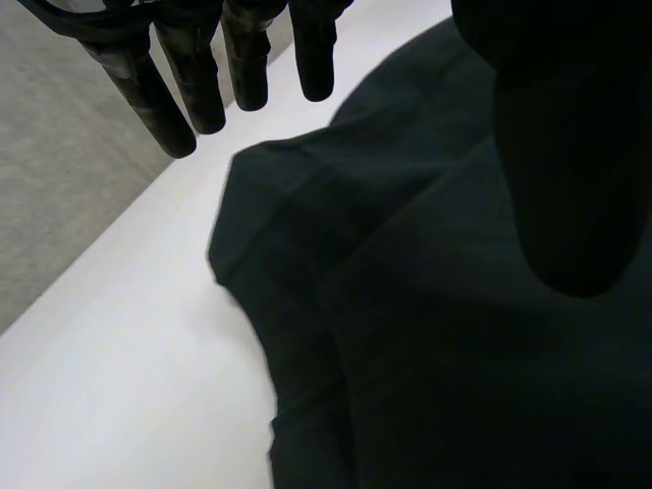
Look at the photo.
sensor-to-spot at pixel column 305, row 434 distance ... 180 millimeters
